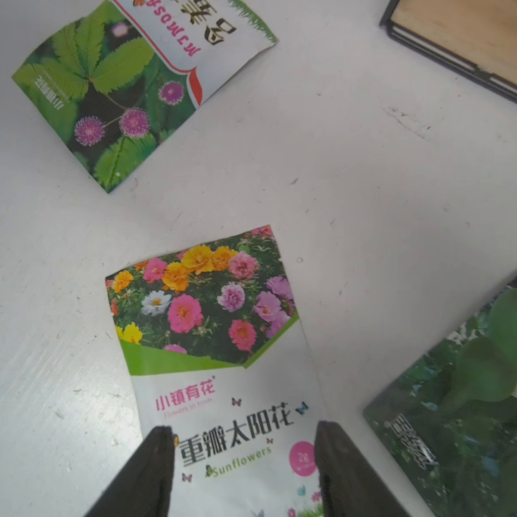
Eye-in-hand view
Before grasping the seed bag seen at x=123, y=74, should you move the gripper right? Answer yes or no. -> no
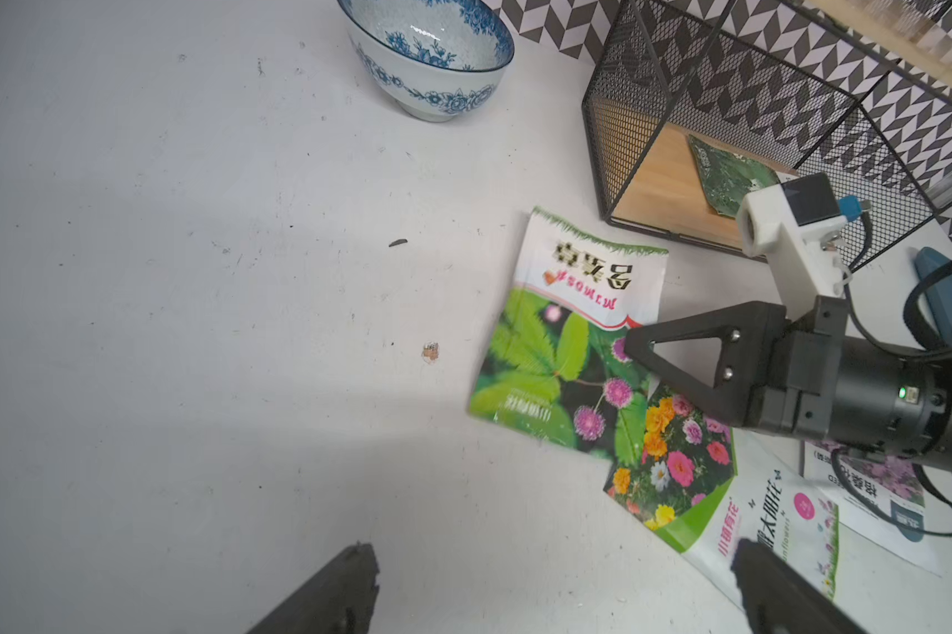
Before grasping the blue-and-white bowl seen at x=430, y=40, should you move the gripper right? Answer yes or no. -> no
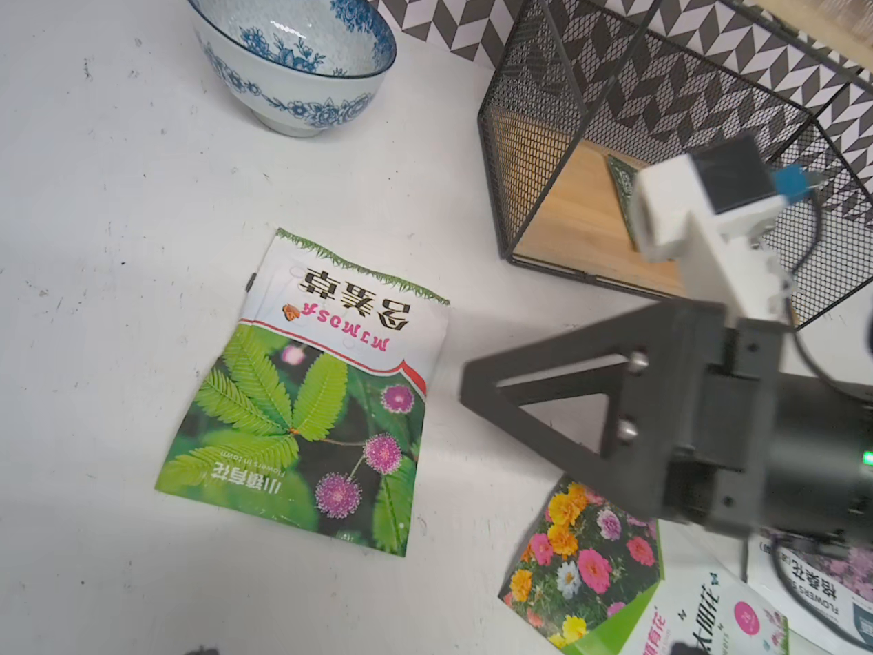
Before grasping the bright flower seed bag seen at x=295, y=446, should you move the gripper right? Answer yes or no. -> no
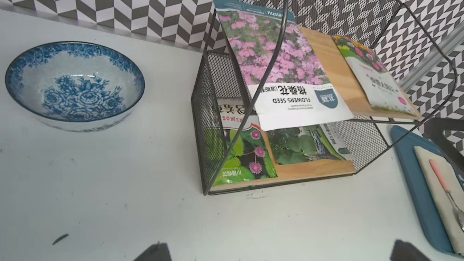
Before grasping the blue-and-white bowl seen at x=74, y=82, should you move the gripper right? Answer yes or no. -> no
